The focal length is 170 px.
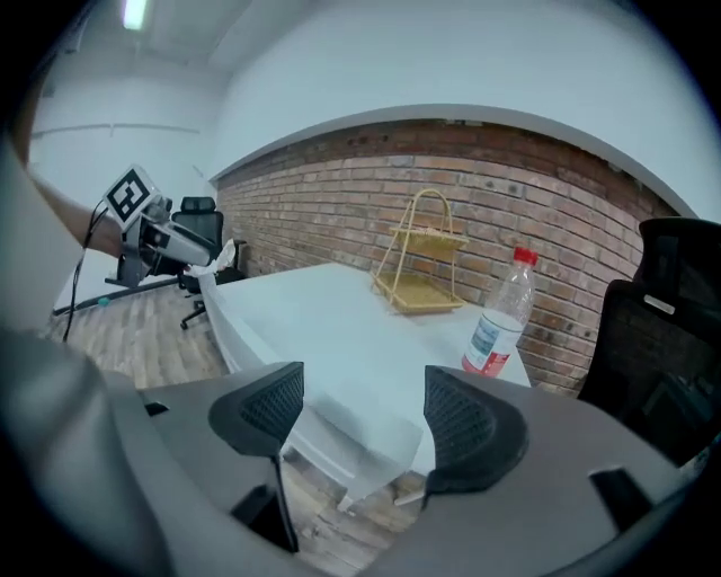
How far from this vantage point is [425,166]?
572 millimetres

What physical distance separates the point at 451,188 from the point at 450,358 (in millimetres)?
582

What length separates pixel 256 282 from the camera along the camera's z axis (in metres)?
0.518

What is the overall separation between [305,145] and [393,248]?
0.850 m

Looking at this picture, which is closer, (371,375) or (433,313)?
(371,375)

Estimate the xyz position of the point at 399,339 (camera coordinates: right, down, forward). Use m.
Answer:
(0.080, 0.117, 0.343)

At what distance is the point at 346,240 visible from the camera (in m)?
0.838

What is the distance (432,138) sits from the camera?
0.526 meters

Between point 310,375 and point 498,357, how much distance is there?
0.889 ft

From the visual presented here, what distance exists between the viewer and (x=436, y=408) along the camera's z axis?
0.240 ft

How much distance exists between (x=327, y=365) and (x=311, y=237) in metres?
0.846

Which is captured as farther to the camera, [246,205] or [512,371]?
[246,205]

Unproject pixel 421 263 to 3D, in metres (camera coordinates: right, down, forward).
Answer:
(0.247, -0.083, 0.667)

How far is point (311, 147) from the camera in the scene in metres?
0.834

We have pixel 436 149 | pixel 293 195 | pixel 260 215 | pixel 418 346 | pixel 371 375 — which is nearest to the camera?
pixel 371 375

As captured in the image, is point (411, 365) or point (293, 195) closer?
point (411, 365)

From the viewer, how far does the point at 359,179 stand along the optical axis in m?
0.730

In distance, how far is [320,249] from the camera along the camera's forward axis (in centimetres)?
94.0

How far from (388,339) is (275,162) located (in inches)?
54.84

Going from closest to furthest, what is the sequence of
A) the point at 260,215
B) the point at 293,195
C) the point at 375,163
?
the point at 375,163 → the point at 293,195 → the point at 260,215

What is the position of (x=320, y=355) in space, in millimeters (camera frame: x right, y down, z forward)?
(-68, 122, 274)

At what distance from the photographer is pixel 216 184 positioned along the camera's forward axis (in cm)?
177.2

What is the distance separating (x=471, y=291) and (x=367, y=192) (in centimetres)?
60.7
